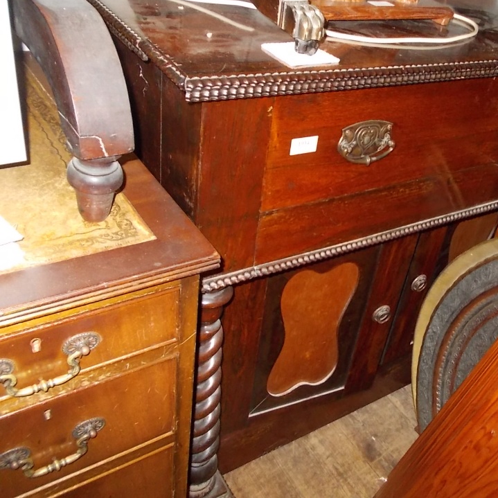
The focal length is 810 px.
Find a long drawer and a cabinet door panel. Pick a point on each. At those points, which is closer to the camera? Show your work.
Long drawer: at (422, 152), depth ≈ 170.5 cm
Cabinet door panel: at (311, 329), depth ≈ 198.5 cm
Comparison: 170.5 < 198.5
Closer to the camera: long drawer
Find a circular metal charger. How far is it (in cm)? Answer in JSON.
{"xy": [474, 312], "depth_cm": 187.3}
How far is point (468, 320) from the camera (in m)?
1.887
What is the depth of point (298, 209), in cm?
158.9
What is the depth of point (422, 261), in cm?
211.6
